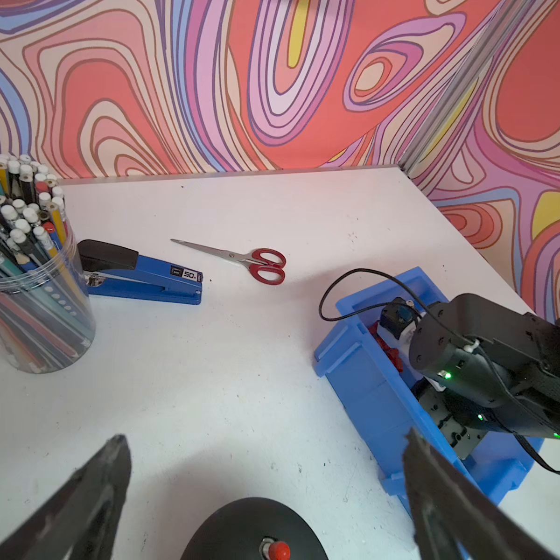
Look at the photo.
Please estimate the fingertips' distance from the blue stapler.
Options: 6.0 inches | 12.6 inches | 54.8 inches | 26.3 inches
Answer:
12.6 inches
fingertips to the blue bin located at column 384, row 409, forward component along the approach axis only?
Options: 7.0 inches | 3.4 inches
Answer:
7.0 inches
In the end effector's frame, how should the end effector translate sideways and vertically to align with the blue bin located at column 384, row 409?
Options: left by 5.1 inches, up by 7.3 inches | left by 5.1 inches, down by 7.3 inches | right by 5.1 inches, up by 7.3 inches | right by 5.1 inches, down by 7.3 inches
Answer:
right by 5.1 inches, down by 7.3 inches
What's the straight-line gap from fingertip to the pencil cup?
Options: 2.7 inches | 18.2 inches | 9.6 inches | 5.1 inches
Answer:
9.6 inches
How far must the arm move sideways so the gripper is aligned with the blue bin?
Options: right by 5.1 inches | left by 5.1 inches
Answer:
right by 5.1 inches
